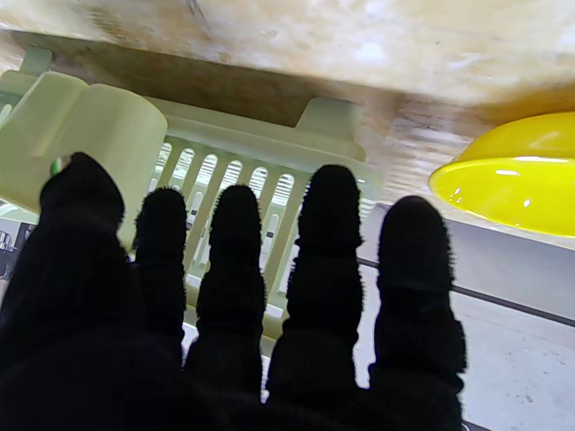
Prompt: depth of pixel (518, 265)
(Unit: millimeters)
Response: 518

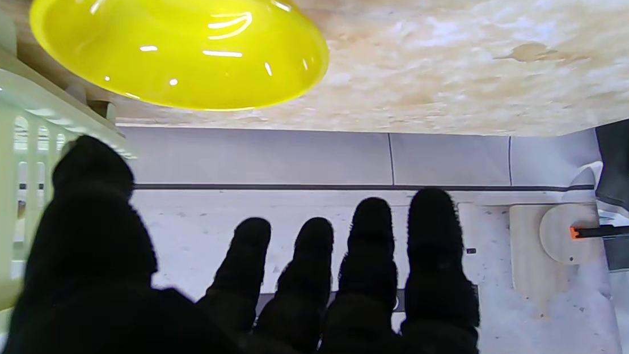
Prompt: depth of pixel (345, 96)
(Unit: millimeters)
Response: 327

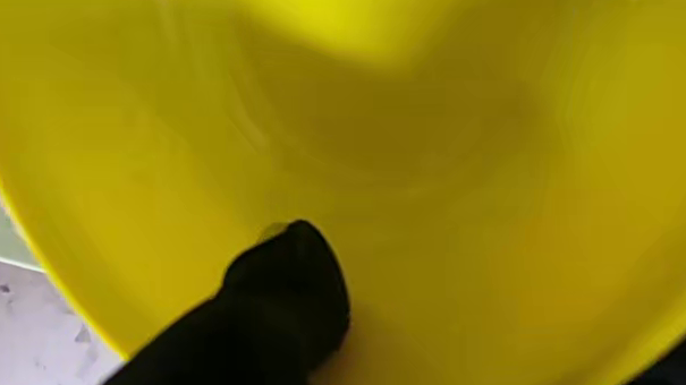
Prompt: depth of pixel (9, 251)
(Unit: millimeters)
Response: 298

